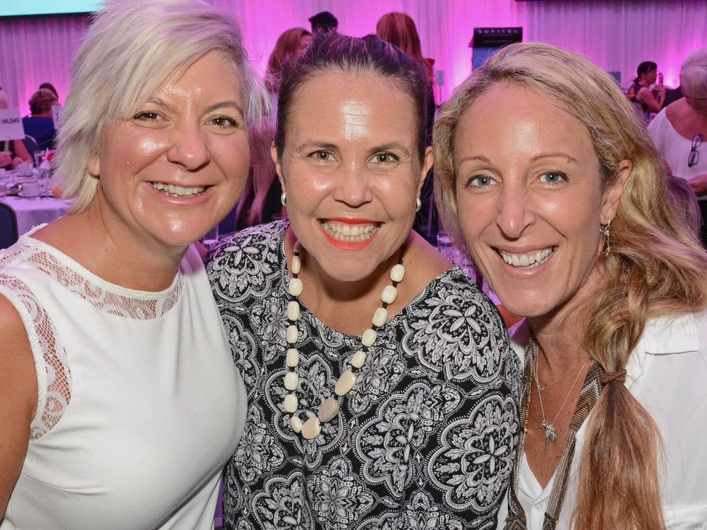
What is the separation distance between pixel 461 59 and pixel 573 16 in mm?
2404

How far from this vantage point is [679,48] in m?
14.5

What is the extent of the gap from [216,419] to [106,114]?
0.79 metres

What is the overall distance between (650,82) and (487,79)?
11.0 meters

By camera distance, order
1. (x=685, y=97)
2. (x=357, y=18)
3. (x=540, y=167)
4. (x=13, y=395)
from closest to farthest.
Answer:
1. (x=13, y=395)
2. (x=540, y=167)
3. (x=685, y=97)
4. (x=357, y=18)

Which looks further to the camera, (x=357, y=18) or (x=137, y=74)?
(x=357, y=18)

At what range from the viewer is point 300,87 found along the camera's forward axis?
1.79m

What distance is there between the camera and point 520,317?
8.43 feet

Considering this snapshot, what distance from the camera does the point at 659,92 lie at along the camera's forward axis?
10.4 meters

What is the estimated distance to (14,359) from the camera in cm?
140

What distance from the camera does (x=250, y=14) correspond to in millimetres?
13773

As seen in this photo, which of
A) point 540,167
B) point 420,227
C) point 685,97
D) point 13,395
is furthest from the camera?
point 685,97

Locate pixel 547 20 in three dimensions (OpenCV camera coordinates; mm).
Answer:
(4021, -5063, 14305)

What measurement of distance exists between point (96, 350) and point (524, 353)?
4.08ft

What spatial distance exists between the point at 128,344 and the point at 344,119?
0.75 meters

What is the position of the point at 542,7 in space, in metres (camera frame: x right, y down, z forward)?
(3.91, -5.34, 14.33)

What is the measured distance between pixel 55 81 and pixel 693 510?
15391 millimetres

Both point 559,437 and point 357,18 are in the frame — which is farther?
point 357,18

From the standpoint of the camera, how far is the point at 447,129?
1.91 metres

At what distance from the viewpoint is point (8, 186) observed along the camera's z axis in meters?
6.34

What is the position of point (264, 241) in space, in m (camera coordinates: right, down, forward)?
(-0.27, -0.07, 2.09)

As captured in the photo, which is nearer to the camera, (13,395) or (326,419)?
(13,395)

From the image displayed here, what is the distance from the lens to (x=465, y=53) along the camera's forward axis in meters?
14.4
